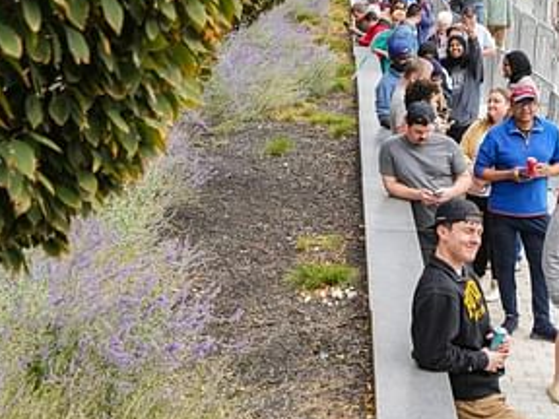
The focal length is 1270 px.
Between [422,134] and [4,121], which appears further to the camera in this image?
[422,134]

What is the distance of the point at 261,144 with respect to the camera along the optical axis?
12.7 m

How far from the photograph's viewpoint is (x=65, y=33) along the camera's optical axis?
8.96ft

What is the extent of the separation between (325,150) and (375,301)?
5.45 meters

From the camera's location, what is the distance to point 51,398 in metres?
5.44

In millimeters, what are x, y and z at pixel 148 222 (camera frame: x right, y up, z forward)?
(-893, -87, 8658)

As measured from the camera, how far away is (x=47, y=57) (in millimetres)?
2684

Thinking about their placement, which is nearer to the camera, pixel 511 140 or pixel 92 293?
pixel 92 293

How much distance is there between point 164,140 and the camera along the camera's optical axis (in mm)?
3132

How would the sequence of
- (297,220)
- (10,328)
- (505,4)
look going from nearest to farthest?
(10,328), (297,220), (505,4)

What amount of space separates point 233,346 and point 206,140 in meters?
6.16

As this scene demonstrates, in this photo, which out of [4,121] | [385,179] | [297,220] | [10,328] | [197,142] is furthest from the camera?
[197,142]

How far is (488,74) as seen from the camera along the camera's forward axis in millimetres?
17985

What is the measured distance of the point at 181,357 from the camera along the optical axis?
6.11 metres

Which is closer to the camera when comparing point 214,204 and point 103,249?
point 103,249

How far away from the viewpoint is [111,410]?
5656mm

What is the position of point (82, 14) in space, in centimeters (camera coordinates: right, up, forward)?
(-40, 40, 263)

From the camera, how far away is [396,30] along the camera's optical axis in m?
12.9

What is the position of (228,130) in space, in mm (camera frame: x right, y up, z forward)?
(-538, 821, 13332)

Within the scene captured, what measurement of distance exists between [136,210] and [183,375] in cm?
261

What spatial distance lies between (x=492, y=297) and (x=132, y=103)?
7.14 meters

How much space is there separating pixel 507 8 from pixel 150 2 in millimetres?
17136

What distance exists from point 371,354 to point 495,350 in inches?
50.7
